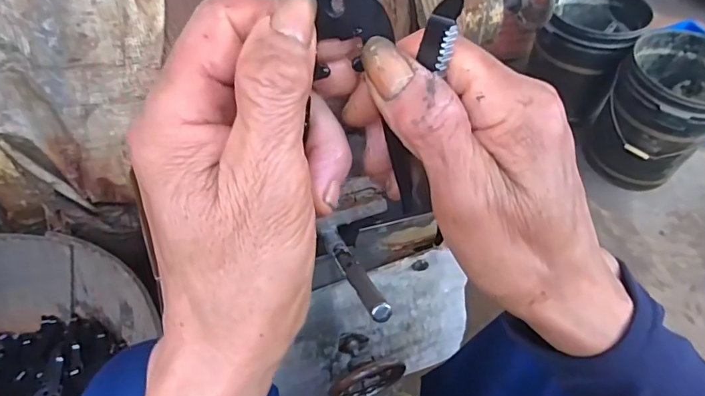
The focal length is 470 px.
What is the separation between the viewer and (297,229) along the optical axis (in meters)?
0.14

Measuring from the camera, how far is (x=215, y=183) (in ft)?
0.45

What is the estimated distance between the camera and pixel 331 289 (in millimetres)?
610

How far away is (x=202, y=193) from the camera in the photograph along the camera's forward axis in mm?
137

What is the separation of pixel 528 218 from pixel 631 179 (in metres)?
1.76

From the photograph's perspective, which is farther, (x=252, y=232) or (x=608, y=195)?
(x=608, y=195)

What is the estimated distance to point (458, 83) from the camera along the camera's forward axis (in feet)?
0.55

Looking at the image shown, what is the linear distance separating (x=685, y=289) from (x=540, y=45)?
99.2 cm

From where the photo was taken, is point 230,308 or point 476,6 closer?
point 230,308

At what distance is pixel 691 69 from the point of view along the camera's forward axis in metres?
1.67

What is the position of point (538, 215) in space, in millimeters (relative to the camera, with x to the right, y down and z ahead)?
(63, 6, 161)

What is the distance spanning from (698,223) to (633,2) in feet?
2.69

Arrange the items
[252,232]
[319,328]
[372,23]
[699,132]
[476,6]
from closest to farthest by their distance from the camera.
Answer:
[252,232], [372,23], [319,328], [476,6], [699,132]

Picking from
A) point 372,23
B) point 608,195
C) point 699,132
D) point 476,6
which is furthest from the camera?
point 608,195

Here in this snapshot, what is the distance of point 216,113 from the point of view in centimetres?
14.9

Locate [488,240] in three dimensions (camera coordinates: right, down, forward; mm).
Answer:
(48, 15, 165)

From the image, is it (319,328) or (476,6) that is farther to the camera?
(476,6)

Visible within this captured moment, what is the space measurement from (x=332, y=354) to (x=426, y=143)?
56.2cm

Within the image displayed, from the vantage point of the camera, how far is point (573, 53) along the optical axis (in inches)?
66.65

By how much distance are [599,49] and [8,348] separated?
5.848 feet

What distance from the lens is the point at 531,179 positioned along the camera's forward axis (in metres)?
0.16

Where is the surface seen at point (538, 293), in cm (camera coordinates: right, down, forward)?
(6.9, 3.6, 17.5)

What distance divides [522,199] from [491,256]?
23mm
